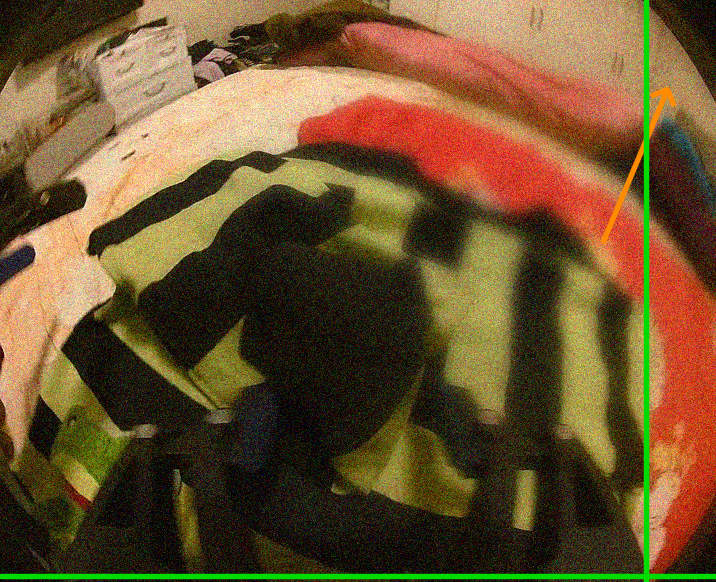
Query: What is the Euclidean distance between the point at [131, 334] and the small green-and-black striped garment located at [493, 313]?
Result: About 22.0 centimeters.
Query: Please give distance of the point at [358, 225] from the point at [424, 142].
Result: About 21.0 centimeters.
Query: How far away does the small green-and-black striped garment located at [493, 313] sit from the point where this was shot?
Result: About 15.1 centimeters.
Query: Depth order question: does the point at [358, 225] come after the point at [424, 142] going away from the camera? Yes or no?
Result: No.
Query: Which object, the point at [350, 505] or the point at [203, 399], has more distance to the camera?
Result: The point at [203, 399].
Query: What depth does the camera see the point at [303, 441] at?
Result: About 10.5 centimeters.
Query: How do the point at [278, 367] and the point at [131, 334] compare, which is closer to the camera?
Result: The point at [278, 367].
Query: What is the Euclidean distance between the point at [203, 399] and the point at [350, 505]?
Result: About 8.1 centimeters.
